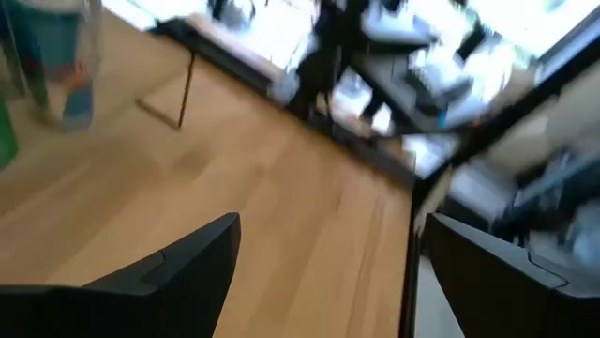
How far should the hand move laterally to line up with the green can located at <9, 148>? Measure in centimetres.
Left by 26.1 centimetres.

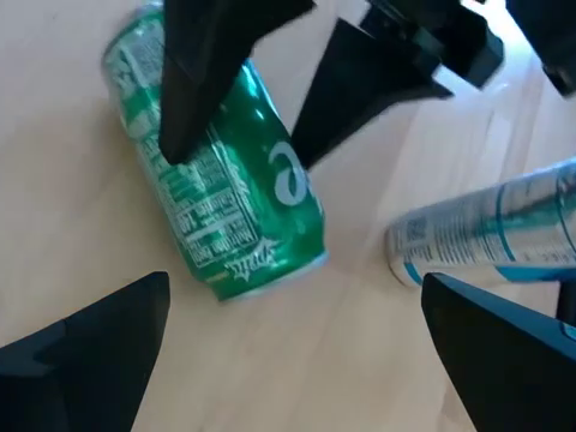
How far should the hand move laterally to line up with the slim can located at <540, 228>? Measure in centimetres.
Right by 11.2 centimetres.

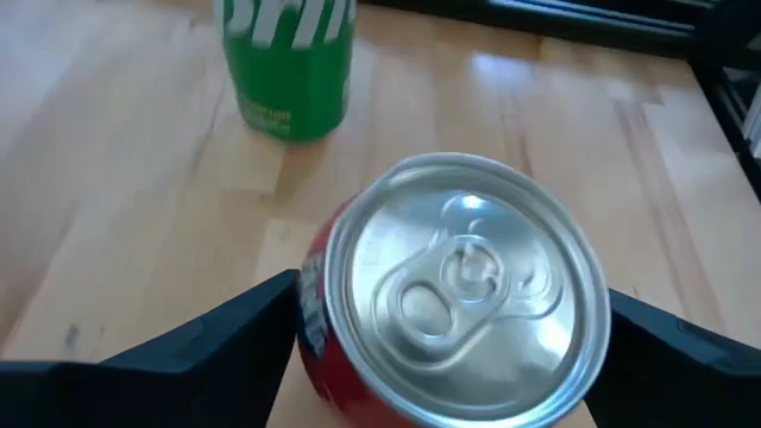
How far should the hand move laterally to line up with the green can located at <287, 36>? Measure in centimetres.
Left by 5.2 centimetres.

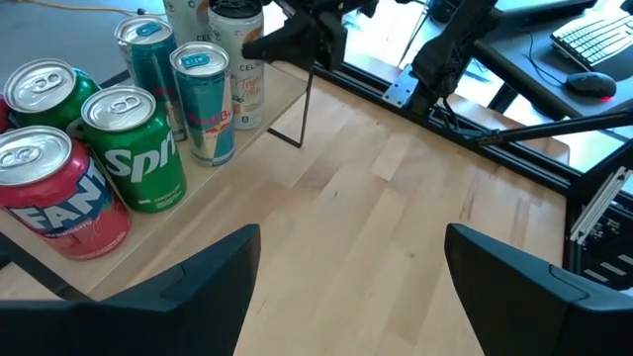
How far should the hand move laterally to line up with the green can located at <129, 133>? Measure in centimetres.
Left by 16.3 centimetres.

